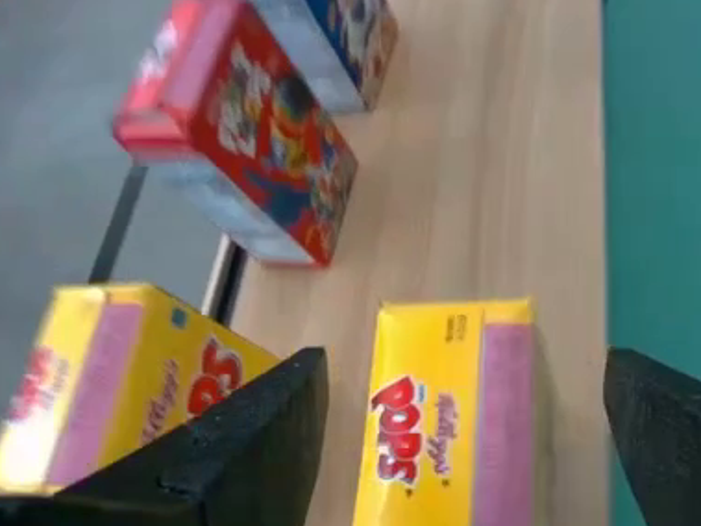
Query: Pick the nearer of pixel x=184, y=458 and the shelf seen at x=539, y=152.
A. pixel x=184, y=458 B. the shelf seen at x=539, y=152
Result: A.
Query: Is the gap between the camera and pixel x=276, y=117 smaller than 2 ft?
A. No B. Yes
Result: B.
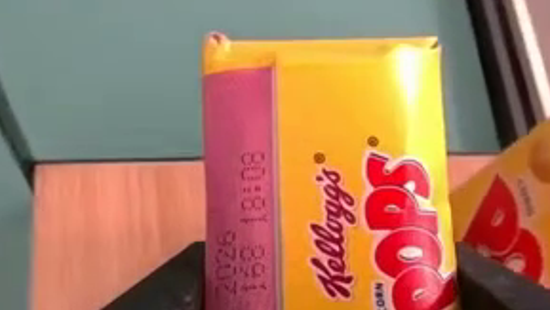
Query: Pick the nearer of pixel x=105, y=59 and the yellow cereal box seen at x=324, y=269.
A. pixel x=105, y=59 B. the yellow cereal box seen at x=324, y=269
Result: B.
Query: Is the gap between the camera and pixel x=59, y=179 smaller than 0.6 ft?
A. No B. Yes
Result: A.
